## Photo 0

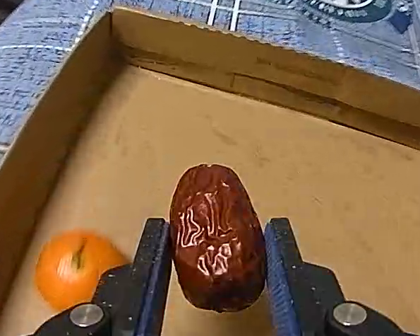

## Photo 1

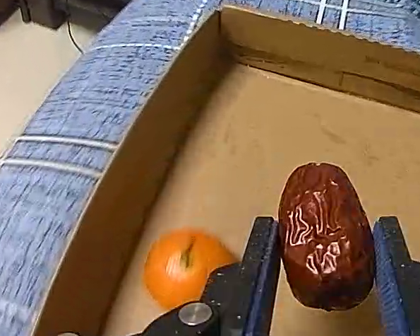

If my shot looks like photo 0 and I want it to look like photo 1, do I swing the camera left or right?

Left.

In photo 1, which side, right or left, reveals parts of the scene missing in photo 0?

Left.

